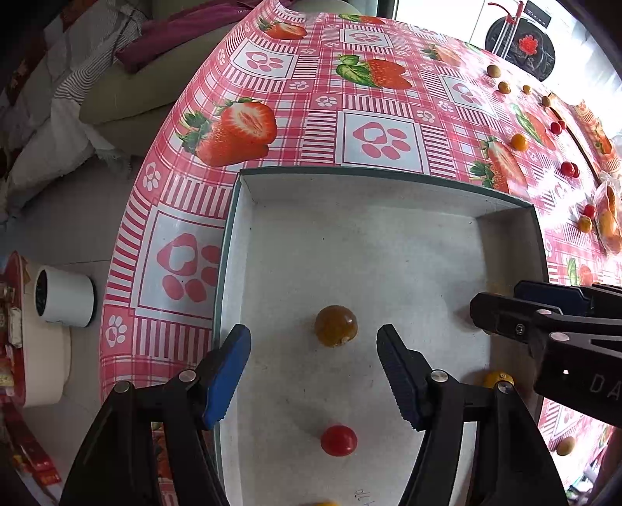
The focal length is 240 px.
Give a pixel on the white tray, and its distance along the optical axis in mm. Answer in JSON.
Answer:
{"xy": [389, 249], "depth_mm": 148}

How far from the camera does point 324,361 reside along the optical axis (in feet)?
0.437

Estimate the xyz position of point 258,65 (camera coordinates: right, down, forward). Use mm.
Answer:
(-62, -225, 195)

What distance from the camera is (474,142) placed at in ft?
0.580

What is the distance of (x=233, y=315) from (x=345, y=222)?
0.295 ft

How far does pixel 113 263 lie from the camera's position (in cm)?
9.4

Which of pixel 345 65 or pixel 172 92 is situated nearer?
pixel 345 65

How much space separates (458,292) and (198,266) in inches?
6.87

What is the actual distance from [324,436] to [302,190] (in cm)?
14.7

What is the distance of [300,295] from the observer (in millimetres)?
143

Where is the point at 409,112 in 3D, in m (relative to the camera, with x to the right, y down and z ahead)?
(0.094, -0.148, 0.185)

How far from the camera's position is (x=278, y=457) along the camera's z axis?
4.64 inches

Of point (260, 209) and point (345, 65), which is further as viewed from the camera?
point (345, 65)

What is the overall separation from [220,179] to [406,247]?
5.54 inches

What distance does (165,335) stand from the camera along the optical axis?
0.127 meters

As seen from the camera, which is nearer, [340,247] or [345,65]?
[340,247]

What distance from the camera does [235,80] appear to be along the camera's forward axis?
0.584 feet

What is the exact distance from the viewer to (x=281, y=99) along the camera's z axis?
19.0cm
